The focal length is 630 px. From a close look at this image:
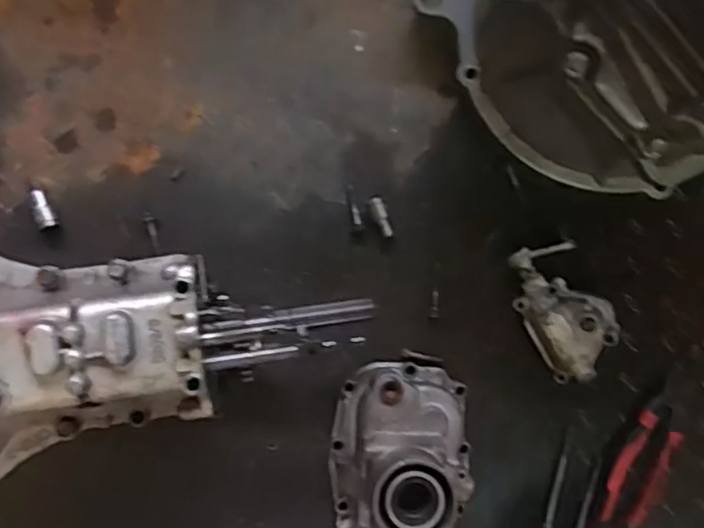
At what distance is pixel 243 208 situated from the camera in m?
0.64

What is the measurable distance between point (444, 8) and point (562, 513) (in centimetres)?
49.6

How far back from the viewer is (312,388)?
62.3 cm

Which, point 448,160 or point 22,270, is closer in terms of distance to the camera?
point 22,270

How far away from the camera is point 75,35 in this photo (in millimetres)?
657

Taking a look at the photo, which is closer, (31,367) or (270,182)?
(31,367)

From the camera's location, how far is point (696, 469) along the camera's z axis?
2.013ft

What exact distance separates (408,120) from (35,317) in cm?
39.2

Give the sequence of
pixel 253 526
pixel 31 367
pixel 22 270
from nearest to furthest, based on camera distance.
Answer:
1. pixel 31 367
2. pixel 22 270
3. pixel 253 526

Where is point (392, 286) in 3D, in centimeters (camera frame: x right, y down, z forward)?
(4.1, 2.2, 63.4)

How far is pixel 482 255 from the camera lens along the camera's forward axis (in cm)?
63.5

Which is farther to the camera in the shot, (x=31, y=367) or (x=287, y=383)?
(x=287, y=383)

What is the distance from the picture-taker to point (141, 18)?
2.149 feet

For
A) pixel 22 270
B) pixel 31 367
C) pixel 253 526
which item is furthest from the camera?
pixel 253 526

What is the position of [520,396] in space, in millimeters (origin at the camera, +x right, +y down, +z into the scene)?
(168, 132, 630)

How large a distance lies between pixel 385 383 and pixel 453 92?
1.006ft

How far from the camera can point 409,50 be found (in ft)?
2.14

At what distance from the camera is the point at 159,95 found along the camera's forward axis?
0.65 m

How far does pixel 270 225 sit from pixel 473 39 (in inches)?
10.51

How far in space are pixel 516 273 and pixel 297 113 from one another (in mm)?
275

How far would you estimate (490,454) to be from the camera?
63.2 cm

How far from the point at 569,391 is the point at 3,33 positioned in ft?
2.25

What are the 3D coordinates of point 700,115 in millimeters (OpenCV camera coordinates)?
(213, -91, 386)
